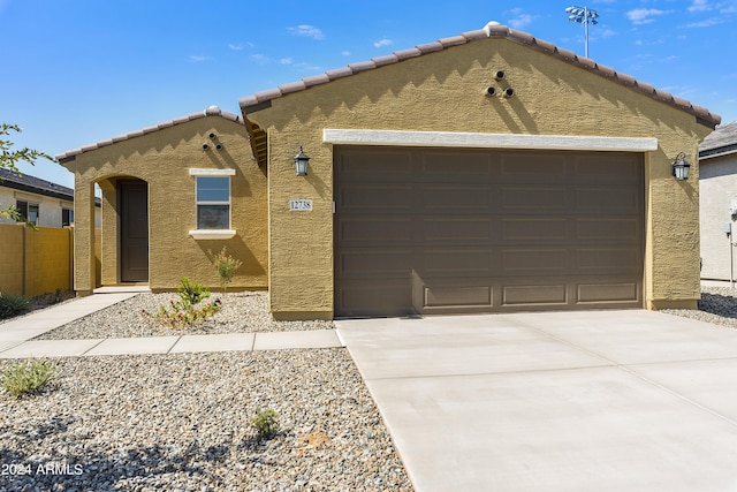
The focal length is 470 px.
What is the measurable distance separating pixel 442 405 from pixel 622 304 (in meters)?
6.02

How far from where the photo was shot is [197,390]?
4391mm

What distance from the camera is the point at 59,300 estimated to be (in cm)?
1084

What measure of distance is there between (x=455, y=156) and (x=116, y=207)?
381 inches

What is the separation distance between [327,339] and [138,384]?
2464 mm

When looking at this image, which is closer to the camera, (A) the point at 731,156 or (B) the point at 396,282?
(B) the point at 396,282

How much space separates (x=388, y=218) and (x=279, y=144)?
7.00 feet

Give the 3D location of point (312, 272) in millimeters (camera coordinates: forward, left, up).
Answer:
(7438, 890, -422)

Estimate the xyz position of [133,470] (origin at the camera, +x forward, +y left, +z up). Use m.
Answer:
(2.97, 1.50, -1.43)

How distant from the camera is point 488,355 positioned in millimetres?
5469

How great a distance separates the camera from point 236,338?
6.58 meters

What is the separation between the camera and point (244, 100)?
718 cm

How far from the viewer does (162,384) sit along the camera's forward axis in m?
4.57

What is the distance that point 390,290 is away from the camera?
7852 millimetres

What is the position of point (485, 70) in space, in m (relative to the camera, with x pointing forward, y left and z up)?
(7.86, -1.97, 2.95)

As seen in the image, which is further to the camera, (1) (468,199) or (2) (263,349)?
(1) (468,199)

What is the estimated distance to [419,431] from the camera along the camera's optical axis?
3.44 m

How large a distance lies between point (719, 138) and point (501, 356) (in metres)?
14.0

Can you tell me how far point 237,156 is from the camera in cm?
1172

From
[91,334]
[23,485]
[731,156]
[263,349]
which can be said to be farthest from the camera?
[731,156]

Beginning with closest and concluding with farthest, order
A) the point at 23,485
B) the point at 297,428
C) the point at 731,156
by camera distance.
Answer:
1. the point at 23,485
2. the point at 297,428
3. the point at 731,156

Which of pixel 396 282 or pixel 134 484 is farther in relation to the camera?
pixel 396 282

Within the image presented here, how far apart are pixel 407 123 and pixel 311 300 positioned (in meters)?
3.27
